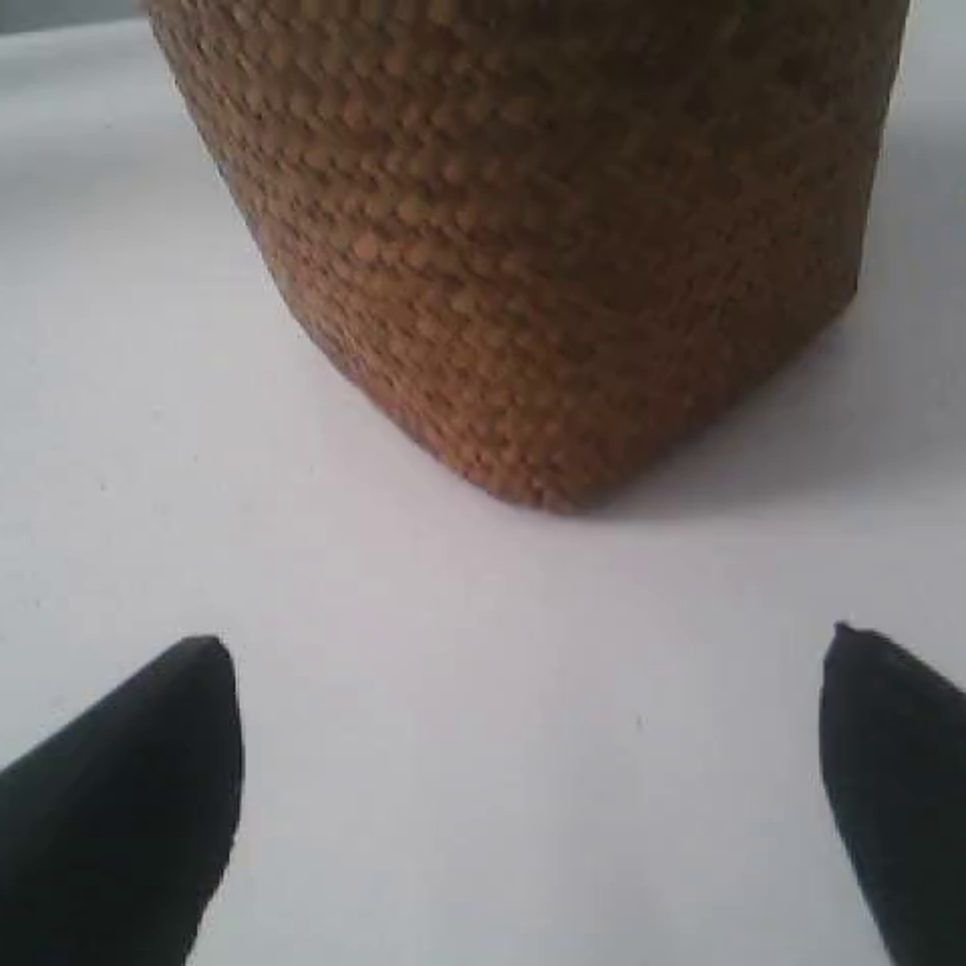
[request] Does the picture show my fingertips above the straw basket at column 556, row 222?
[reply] no
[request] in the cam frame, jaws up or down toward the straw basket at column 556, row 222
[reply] up
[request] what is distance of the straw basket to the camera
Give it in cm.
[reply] 21.7 cm
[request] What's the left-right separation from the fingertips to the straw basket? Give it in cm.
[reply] right: 0.7 cm
